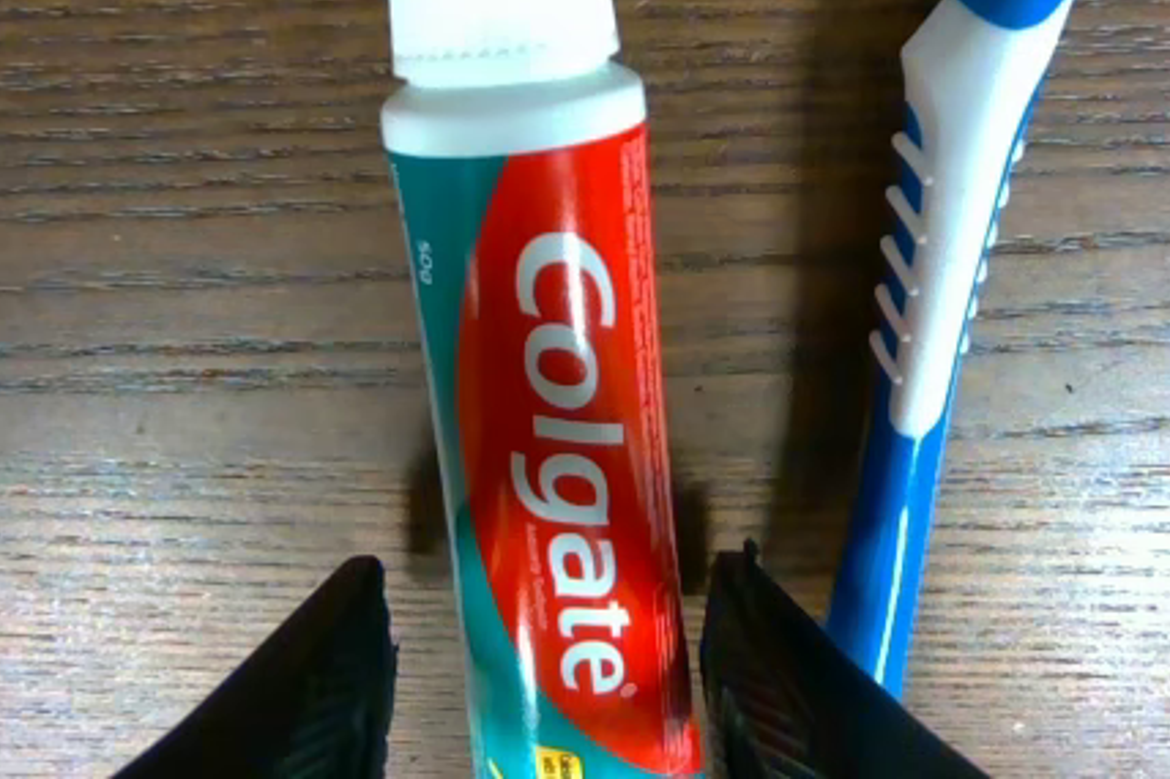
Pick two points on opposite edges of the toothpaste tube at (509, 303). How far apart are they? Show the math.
Physical size ~ 2.0 cm
Opposite edges: (418, 311), (655, 291)
Size in the image = sqrt((655 - 418)**2 + (311 - 291)**2) = 238 px
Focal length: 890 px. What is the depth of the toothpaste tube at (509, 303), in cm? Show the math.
Depth = focal length * physical size / size in the image = 890 * 2.0 / 238 = 7.5 cm
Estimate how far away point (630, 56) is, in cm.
8.4
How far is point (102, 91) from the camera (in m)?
0.088
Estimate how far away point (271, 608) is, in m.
0.107
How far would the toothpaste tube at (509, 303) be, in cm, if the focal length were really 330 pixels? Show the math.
Depth = focal length * physical size / size in the image = 330 * 2.0 / 238 = 2.8 cm
